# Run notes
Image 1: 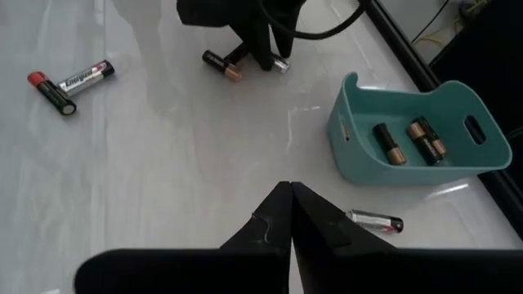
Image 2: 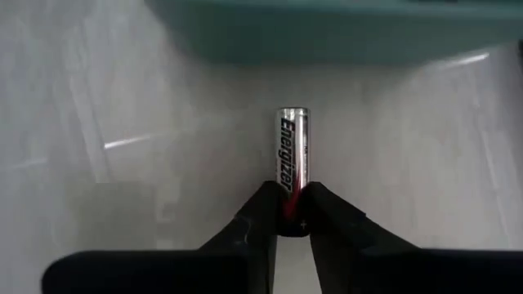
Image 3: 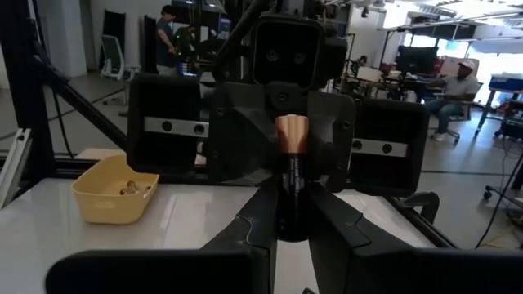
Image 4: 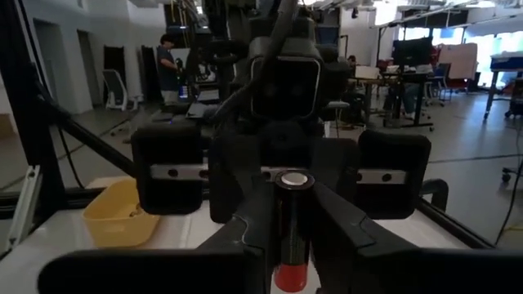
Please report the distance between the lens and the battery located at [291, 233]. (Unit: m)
0.094 m
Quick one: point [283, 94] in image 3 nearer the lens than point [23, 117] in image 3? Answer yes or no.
yes
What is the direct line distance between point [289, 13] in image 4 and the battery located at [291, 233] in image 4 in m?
0.126 m
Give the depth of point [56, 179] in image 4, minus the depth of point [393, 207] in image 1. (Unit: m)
0.262 m
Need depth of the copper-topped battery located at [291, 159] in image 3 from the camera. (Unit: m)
0.101 m
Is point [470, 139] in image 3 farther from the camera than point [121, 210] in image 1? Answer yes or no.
yes
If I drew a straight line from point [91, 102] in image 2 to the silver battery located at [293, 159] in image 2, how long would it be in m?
0.071 m
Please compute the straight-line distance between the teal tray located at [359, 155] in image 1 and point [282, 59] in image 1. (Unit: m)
0.158 m
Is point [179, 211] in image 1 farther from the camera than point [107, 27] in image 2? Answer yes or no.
yes
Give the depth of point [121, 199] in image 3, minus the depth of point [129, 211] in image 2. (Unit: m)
0.308 m
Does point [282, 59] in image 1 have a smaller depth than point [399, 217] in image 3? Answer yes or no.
yes
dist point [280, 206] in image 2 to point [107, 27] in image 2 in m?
0.084 m
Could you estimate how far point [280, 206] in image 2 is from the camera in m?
0.091 m
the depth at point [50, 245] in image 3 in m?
0.363 m
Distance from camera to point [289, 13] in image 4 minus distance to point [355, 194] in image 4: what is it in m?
-0.024 m
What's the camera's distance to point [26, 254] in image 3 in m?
0.342 m
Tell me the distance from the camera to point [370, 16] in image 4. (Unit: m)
5.190 m
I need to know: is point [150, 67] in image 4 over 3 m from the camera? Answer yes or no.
yes
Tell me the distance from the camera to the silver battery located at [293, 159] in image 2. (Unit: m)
0.088 m
